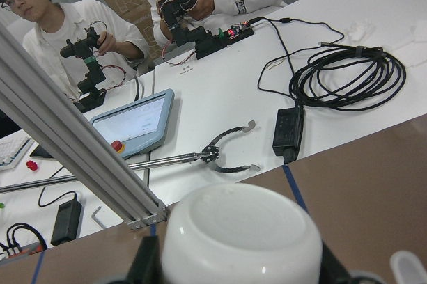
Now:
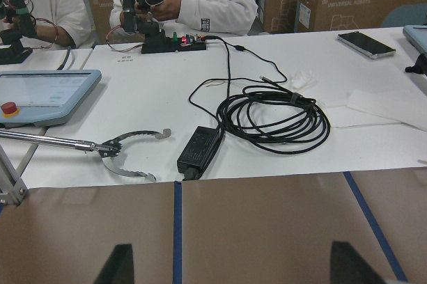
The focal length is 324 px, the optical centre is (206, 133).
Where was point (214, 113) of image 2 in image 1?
[287, 93]
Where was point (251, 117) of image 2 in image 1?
[324, 85]
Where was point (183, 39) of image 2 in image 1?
[230, 32]
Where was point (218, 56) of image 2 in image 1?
[268, 35]
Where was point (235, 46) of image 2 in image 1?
[280, 21]
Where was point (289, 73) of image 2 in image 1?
[344, 28]
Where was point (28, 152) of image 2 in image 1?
[144, 177]
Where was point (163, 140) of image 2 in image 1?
[251, 132]
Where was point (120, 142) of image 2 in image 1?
[215, 145]
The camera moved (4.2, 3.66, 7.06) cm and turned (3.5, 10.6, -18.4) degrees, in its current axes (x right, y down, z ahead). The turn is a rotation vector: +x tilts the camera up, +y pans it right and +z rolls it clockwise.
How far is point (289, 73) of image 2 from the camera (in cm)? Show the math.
Match in image 1: (344, 28)
Lens distortion: small
With the camera's turn undone = (344, 28) rotated by (-3.5, -10.6, 18.4) degrees = (298, 91)
Shift in y = 91 - 73 = 18 px
Pixels from centre = 91 - 133 = -42 px
Depth = (focal length × move down - pixels from centre × move ahead) / shift = (324 × 3.66 - (-42) × 7.06) / 18 = (1185.84 - (-296.52)) / 18 = 1482.36 / 18 = 82.4 cm
